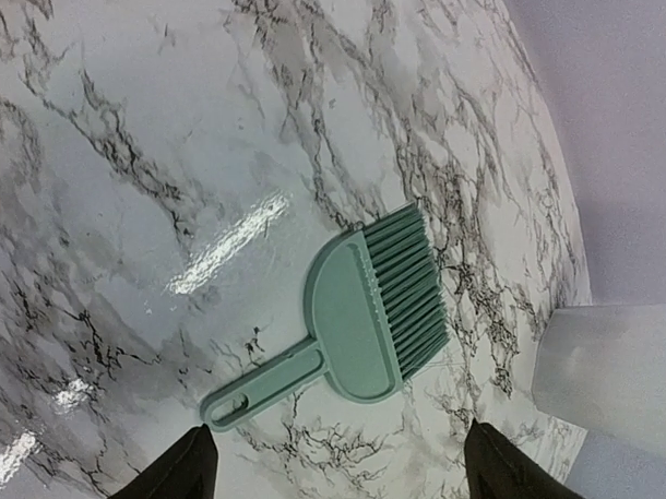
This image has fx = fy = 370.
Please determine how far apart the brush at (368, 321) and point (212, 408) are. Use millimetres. My estimate is 117 millimetres.
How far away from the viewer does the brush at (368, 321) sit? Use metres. Roughly 0.244 metres.
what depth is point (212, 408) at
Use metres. About 0.179 metres.
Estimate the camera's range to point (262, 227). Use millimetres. Maybe 199 millimetres.
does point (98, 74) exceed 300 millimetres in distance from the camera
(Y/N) N
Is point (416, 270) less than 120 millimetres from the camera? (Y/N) N
